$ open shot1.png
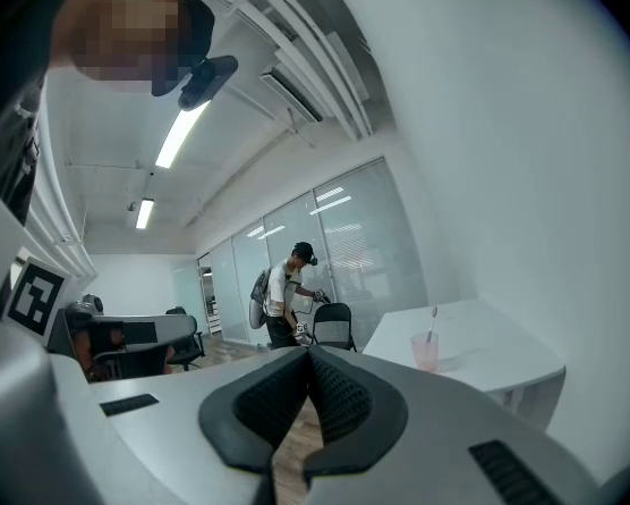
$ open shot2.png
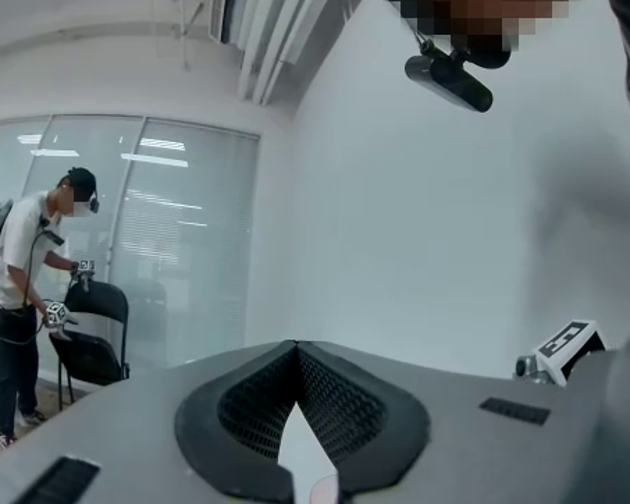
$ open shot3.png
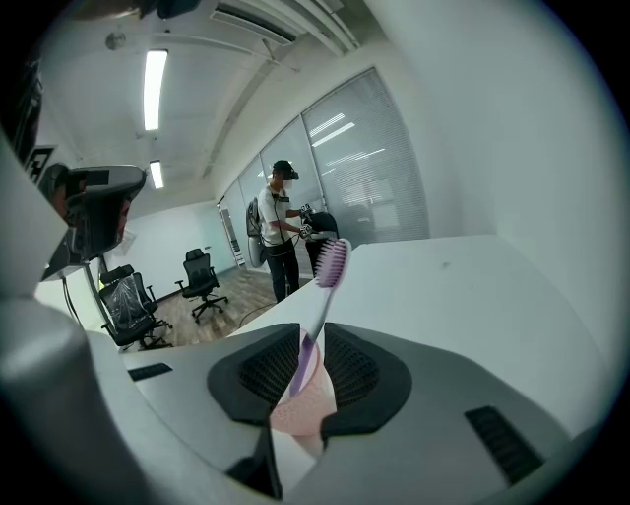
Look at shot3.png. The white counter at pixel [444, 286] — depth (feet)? 0.8 ft
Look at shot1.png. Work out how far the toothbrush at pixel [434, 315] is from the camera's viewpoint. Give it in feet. 1.4 ft
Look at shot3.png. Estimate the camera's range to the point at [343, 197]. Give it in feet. 5.3 ft
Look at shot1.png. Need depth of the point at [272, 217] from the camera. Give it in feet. 9.1 ft
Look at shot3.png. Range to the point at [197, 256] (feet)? 7.4 ft
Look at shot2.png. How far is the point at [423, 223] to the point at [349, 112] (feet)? 2.4 ft
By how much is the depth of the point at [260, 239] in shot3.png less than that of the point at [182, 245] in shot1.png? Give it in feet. 8.5 ft
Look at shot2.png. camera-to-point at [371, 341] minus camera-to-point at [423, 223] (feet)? 0.5 ft
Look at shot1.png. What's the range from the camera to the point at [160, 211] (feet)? 10.5 ft
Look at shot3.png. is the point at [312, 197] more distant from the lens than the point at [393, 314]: yep
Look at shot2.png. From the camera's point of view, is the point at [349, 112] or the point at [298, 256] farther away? the point at [298, 256]
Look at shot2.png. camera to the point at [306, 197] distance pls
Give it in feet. 4.5 ft
